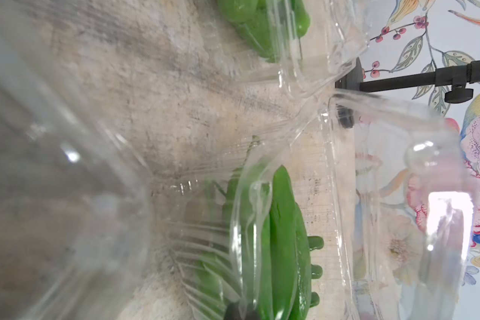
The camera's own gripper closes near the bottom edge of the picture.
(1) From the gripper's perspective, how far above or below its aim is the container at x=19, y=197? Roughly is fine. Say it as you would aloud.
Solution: Four centimetres up
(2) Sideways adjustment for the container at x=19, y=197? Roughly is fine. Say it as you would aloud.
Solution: Seven centimetres to the left
